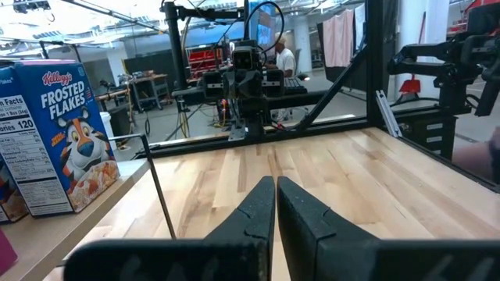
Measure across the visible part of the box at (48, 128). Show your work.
Real span ≈ 12.1 cm
Edge pixels: (26, 61), (76, 212)
Span in the image = √((76 - 26)² + (212 - 61)²) = 159 px
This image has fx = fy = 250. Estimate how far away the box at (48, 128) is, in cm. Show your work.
Depth = focal length · real span / span in the image = 250 · 12.1 / 159 = 19.0 cm
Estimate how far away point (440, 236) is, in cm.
32.0
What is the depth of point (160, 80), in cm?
510.6
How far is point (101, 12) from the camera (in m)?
4.44
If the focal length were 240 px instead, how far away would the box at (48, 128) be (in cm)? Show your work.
Depth = focal length · real span / span in the image = 240 · 12.1 / 159 = 18.3 cm
